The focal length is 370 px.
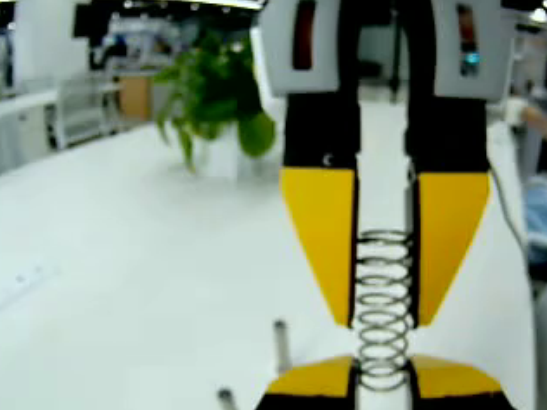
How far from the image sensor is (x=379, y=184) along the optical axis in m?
0.70

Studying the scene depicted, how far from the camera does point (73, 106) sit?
2.61 m

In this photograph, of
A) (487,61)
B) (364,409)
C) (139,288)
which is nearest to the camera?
(487,61)

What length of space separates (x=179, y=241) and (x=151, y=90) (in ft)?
12.40

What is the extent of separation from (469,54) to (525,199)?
114.9cm

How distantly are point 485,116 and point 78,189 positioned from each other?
793 mm

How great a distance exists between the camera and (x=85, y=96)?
8.752 ft

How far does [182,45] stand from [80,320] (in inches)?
245.28

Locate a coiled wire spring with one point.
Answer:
(379, 289)

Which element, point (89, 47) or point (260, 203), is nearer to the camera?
point (260, 203)

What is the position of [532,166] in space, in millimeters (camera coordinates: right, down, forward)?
(1746, -252, 2045)

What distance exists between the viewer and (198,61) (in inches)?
25.84

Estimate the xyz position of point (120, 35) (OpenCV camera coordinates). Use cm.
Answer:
(-260.1, -255.3, 506.7)

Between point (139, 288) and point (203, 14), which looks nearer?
point (139, 288)

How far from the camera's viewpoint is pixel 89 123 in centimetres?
269.1

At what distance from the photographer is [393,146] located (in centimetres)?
96.0

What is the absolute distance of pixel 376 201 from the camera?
0.63 metres

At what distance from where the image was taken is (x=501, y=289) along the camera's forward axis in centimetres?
37.0
